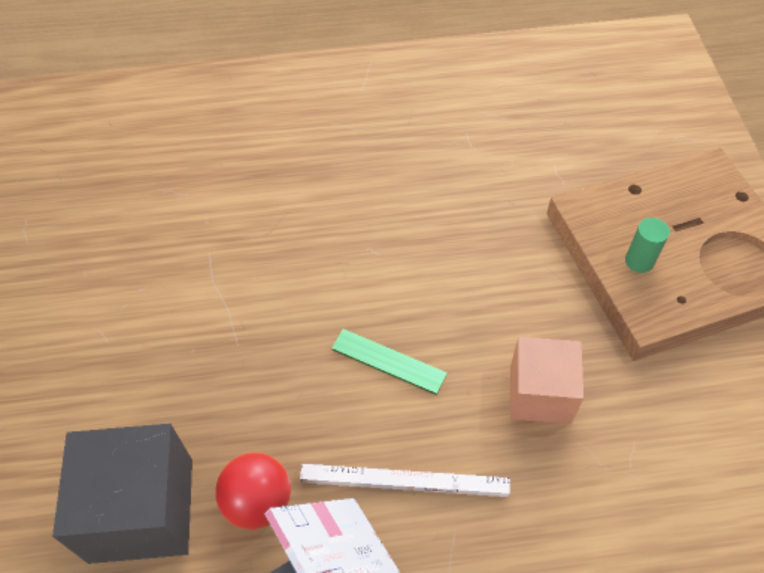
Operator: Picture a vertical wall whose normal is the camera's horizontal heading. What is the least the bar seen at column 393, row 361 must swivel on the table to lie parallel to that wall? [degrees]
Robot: 26 degrees
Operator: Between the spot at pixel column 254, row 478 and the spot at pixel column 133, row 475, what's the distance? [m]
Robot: 0.064 meters
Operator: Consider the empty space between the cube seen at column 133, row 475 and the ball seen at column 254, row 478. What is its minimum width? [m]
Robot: 0.019 meters
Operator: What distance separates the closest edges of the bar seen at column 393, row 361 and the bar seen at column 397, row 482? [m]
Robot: 0.054 meters
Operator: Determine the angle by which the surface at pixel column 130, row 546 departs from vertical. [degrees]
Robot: 0 degrees
